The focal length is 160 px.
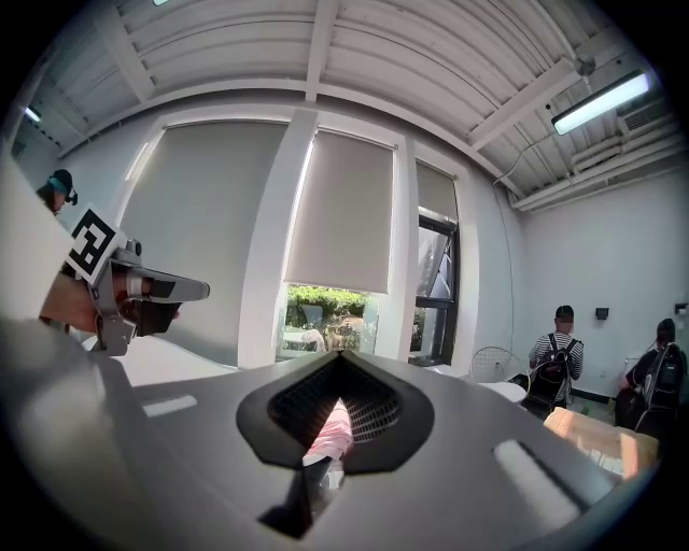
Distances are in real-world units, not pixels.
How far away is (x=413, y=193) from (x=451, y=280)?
988 mm

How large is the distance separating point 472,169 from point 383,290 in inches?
71.42

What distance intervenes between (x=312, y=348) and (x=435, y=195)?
1.887m

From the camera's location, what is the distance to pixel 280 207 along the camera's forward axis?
3.085ft

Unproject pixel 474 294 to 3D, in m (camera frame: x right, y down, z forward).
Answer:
(1.228, 0.211, 1.262)

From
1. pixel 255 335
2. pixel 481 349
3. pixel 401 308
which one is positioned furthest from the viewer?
pixel 481 349

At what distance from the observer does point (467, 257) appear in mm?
1381

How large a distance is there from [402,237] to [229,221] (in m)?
1.270

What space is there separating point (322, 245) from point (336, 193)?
1.468 ft

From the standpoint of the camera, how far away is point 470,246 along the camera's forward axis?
1350 mm

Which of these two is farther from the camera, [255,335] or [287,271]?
[287,271]

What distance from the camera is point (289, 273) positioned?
3.494 feet

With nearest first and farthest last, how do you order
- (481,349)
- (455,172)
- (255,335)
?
1. (255,335)
2. (481,349)
3. (455,172)

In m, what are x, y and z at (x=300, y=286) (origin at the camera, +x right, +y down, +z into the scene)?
(-0.338, 0.122, 1.281)

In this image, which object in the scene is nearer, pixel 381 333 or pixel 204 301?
pixel 204 301

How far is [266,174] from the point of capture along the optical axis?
1.091m

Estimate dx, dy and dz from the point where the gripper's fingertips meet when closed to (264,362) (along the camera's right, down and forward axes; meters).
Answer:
(-0.458, 0.484, 0.726)

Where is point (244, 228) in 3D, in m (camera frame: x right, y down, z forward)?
(-0.697, -0.308, 1.033)

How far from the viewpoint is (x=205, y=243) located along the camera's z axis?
0.953m

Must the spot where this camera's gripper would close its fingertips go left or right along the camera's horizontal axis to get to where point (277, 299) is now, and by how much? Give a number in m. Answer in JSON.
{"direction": "left", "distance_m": 0.389}

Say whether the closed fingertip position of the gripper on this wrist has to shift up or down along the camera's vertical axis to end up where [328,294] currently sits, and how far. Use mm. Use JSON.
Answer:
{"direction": "down", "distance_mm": 133}

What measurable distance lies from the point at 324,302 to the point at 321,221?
2.118ft

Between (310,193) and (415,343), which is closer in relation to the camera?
(310,193)

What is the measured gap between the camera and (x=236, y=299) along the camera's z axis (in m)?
0.985

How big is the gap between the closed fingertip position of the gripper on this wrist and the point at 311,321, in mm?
1239

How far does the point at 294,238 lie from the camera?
3.596ft

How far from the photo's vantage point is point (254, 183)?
1066mm
